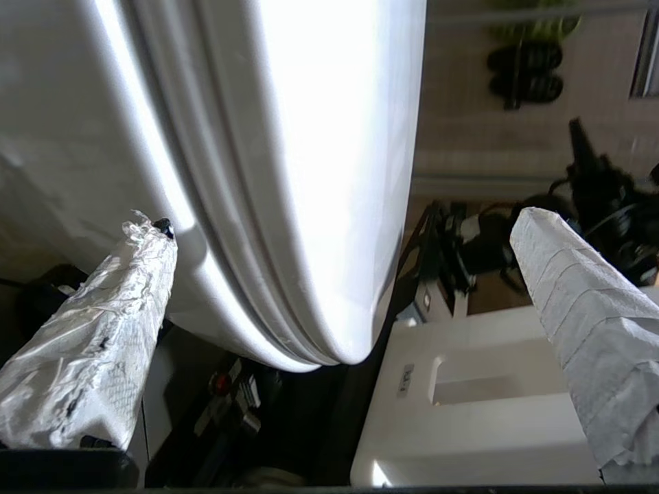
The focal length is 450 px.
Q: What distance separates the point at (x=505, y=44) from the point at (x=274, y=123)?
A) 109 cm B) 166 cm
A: B
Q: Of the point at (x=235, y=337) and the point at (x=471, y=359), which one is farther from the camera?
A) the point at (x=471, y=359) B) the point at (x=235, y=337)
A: A
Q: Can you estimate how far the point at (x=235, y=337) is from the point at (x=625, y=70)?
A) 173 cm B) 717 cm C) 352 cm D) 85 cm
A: A
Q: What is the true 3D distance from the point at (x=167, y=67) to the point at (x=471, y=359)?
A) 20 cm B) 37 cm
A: B
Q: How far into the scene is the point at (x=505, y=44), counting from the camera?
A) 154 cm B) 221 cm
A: A
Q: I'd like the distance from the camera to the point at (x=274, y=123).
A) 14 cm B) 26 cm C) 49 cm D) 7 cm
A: A
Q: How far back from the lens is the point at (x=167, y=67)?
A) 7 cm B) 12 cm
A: B
